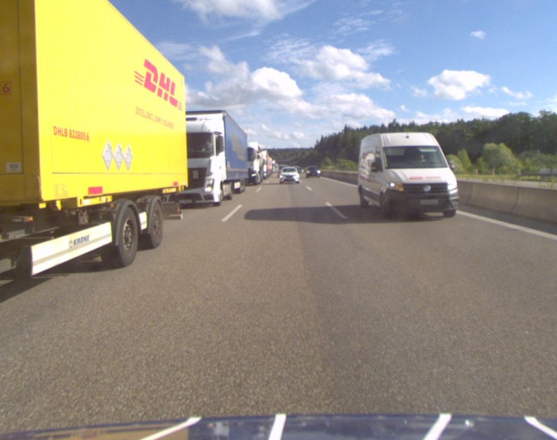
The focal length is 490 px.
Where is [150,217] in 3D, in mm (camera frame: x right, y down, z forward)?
(-2441, -72, 9313)

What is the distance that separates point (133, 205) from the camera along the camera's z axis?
977 centimetres

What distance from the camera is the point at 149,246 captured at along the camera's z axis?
9431mm

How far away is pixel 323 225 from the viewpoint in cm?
1366

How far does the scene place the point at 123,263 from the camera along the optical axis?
7.66 metres

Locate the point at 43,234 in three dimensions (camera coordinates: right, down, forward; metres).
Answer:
(-3.00, 0.17, 6.28)

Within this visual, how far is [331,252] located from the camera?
9.53m

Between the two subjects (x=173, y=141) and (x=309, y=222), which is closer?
(x=173, y=141)

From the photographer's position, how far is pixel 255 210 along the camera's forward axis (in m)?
18.4

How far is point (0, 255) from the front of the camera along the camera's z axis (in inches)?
208

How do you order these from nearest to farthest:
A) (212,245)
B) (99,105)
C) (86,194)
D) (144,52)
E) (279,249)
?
(86,194), (99,105), (144,52), (279,249), (212,245)

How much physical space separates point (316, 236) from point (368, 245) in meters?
1.72

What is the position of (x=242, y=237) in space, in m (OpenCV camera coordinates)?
(-0.87, 0.39, 11.75)

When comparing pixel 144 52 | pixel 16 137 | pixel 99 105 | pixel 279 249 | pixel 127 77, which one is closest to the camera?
pixel 16 137

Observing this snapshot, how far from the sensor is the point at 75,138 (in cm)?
582

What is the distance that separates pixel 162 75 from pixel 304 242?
470cm

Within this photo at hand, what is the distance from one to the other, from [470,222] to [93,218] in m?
9.86

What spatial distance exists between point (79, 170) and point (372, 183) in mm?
10808

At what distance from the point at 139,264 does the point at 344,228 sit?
591 centimetres

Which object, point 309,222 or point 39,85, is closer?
point 39,85

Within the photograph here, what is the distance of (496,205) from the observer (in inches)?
610

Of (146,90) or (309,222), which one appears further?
(309,222)

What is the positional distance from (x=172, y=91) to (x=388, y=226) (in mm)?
6465
